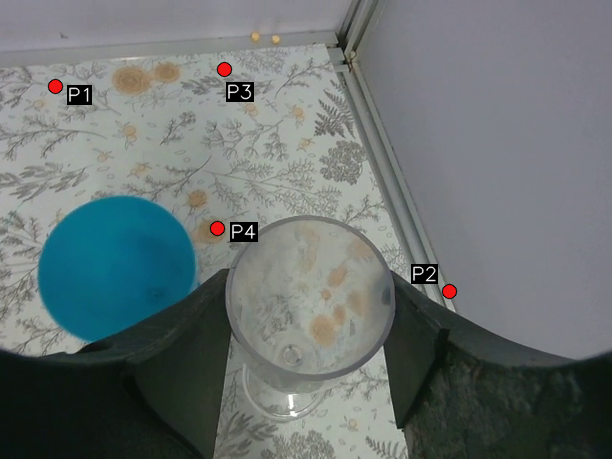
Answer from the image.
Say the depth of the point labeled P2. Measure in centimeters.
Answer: 45.9 centimetres.
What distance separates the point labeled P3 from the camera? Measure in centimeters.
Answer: 46.1 centimetres.
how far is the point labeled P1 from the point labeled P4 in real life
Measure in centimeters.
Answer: 23.7 centimetres.
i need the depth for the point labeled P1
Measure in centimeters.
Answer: 40.3 centimetres.
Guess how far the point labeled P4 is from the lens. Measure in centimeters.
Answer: 39.8 centimetres.
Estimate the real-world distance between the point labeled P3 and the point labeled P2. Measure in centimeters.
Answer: 39.1 centimetres.
